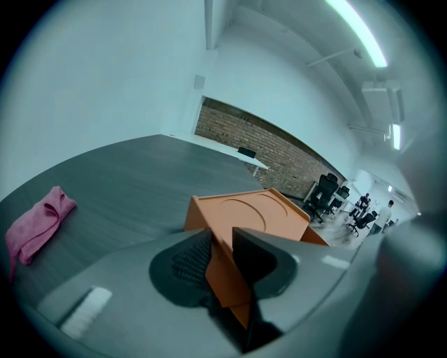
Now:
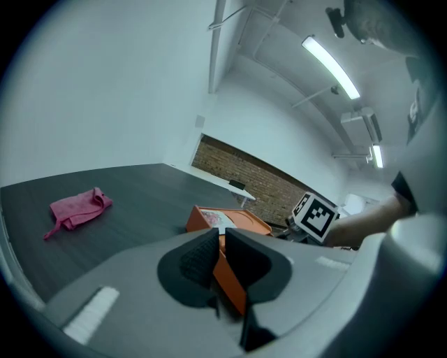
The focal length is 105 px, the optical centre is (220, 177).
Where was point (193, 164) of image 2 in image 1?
[196, 132]
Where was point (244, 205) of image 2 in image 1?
[256, 174]
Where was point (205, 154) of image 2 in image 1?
[209, 119]
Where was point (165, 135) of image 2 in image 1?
[158, 101]
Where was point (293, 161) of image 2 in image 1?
[308, 127]
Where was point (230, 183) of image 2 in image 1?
[239, 151]
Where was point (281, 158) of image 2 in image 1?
[294, 123]
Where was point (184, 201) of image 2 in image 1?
[186, 180]
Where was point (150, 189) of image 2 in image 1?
[139, 170]
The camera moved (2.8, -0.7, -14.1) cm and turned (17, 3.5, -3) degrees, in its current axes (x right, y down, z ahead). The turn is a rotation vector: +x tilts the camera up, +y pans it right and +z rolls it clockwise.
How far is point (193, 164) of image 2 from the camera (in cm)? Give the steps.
Match in image 1: (196, 132)
Lens distortion: small
Without the rotation = (196, 132) rotated by (-17, -3.5, 3) degrees = (193, 164)
Parallax in x = 193 - 193 = 0 px, too small to triangulate
Depth ≈ 195.3 cm
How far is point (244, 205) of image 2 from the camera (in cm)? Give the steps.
Match in image 1: (256, 174)
Lens distortion: small
Without the rotation = (256, 174) rotated by (-17, -3.5, 3) degrees = (249, 207)
Parallax in x = 249 - 244 = 5 px, too small to triangulate
Depth ≈ 221.5 cm
